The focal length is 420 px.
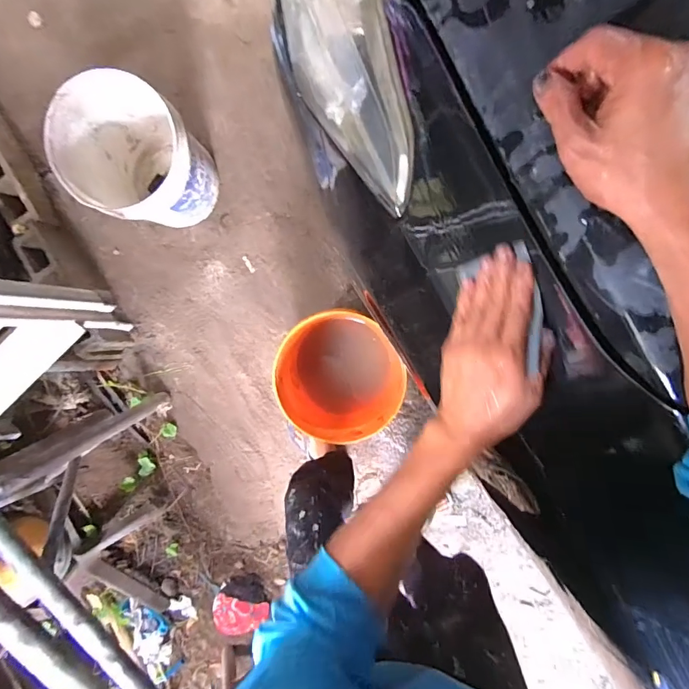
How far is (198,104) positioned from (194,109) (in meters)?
0.02

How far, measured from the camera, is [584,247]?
0.32 meters

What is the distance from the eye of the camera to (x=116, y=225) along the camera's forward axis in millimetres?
1271

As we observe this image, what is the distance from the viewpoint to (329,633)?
1.074 ft

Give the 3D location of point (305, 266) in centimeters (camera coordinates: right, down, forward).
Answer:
(-11.6, -22.7, 127.6)

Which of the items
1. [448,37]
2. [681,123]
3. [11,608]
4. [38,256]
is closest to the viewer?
[681,123]

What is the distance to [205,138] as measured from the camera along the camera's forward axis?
126.9cm

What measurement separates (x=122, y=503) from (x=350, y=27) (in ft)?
4.62

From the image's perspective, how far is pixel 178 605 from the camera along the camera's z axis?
1.37 meters

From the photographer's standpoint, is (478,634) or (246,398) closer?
(478,634)

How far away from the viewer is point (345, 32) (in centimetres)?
43.6

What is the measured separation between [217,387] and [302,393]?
0.33 meters

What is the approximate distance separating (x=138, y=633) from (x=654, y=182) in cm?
183.8

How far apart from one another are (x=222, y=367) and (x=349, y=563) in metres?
1.02

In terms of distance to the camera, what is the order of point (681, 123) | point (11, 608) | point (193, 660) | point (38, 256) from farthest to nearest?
point (193, 660)
point (38, 256)
point (11, 608)
point (681, 123)

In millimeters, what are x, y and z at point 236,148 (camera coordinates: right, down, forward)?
(-314, -564, 1260)

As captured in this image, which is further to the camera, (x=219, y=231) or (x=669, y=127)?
(x=219, y=231)

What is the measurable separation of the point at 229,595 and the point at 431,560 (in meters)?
0.76

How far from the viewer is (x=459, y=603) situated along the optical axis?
30.64 inches

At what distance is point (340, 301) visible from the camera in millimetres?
1240

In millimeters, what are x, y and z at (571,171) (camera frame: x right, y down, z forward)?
(148, -111, 278)

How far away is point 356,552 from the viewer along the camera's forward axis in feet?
1.20

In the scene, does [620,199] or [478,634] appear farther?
[478,634]
